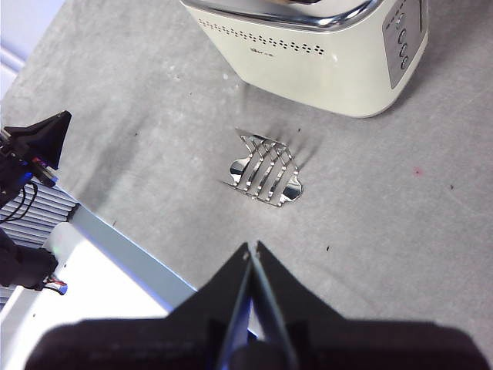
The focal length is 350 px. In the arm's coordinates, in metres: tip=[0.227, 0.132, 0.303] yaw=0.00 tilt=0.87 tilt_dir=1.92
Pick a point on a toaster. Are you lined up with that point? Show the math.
Toaster: pixel (323, 54)
Where the gripper would land if it went straight down: (355, 319)
Gap right in the image ~ 0.016 m (as if seen from straight overhead; perspective puts the point's pixel left of the landing spot)
Gap up in the image ~ 0.221 m
Image right, in the arm's axes = (cos(yaw), sin(yaw)) = (cos(0.00), sin(0.00)) = (1.000, 0.000)
Image up, in the arm's axes = (-sin(yaw), cos(yaw)) = (0.000, 1.000)
Move = gap right * image right + gap up * image up = 0.016 * (1.000, 0.000) + 0.221 * (0.000, 1.000) = (0.016, 0.221) m
Goal = tip + move = (0.227, 0.132) + (0.016, 0.221) = (0.243, 0.353) m
Length of the move = sqrt(0.016**2 + 0.221**2) = 0.222 m
Lined up (within 0.02 m)? 0.222 >= 0.02, so no
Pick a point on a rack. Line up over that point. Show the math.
Rack: pixel (266, 165)
Where the gripper would land if it went straight down: (355, 319)
Gap right in the image ~ -0.095 m
Gap up in the image ~ 0.199 m
Image right, in the arm's axes = (cos(yaw), sin(yaw)) = (cos(0.00), sin(0.00)) = (1.000, 0.000)
Image up, in the arm's axes = (-sin(yaw), cos(yaw)) = (0.000, 1.000)
Move = gap right * image right + gap up * image up = -0.095 * (1.000, 0.000) + 0.199 * (0.000, 1.000) = (-0.095, 0.199) m
Goal = tip + move = (0.227, 0.132) + (-0.095, 0.199) = (0.132, 0.331) m
Length of the move = sqrt((-0.095)**2 + 0.199**2) = 0.221 m
Already lined up (within 0.02 m)? 0.221 >= 0.02, so no
